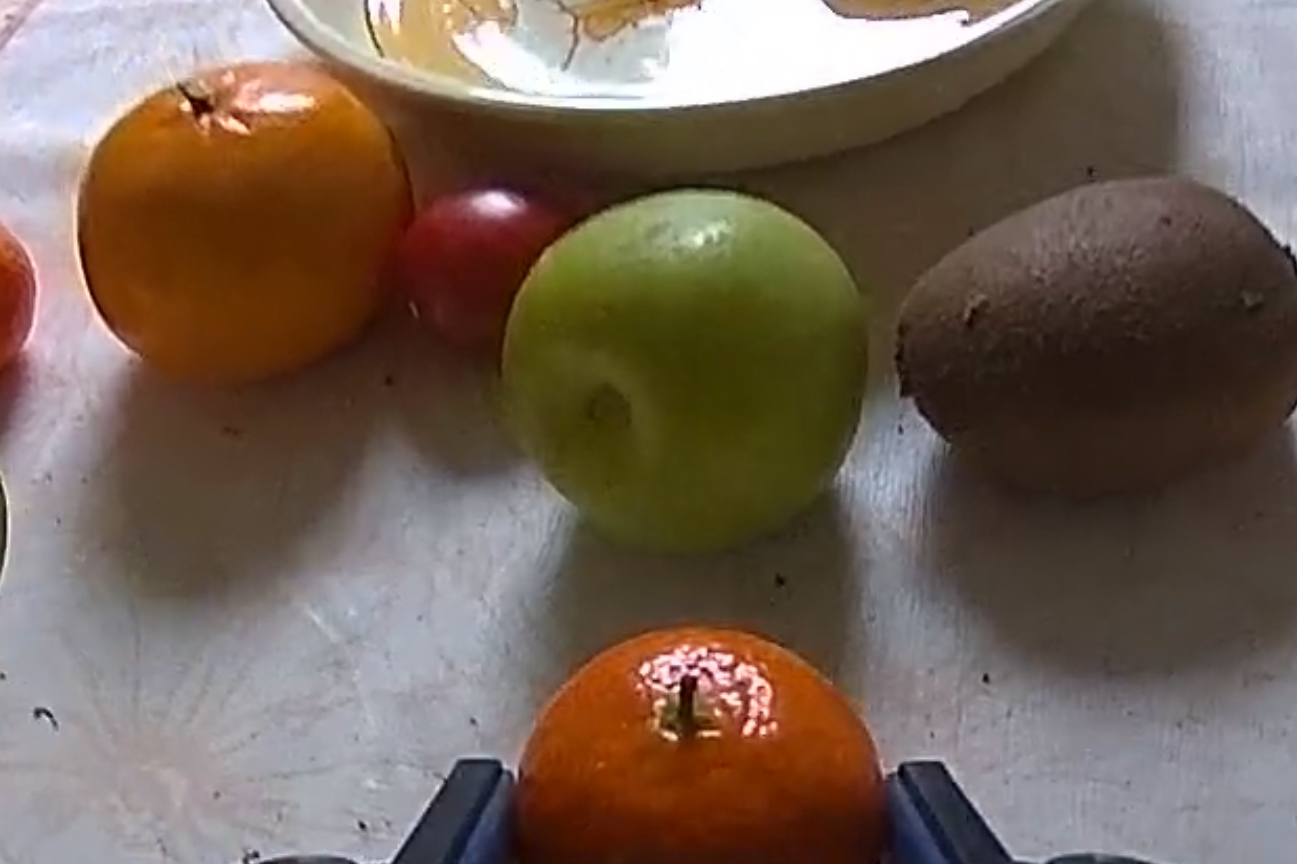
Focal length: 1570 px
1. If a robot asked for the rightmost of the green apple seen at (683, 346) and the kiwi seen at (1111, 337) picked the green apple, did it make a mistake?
yes
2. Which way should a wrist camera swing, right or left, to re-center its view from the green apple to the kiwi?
right
